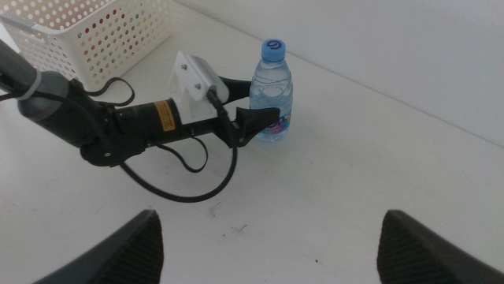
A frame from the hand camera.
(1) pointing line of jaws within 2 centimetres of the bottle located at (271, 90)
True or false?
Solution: false
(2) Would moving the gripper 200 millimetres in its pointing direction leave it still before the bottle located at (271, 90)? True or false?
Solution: true
